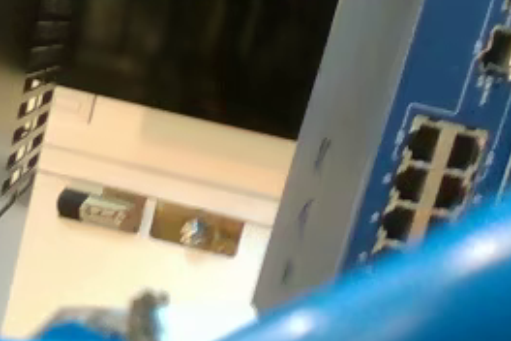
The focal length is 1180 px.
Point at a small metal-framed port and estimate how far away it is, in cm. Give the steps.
Pixel: (500, 61)
Opposite edges: (495, 76), (508, 28)
Apparent size = sqrt((508 - 495)**2 + (76 - 28)**2) = 50 px
Actual size ~ 1.6 cm
Depth = focal length * actual size / apparent size = 1180 * 1.6 / 50 = 37.8 cm
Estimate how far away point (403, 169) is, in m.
0.407
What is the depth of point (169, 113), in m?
3.134
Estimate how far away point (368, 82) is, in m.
0.456
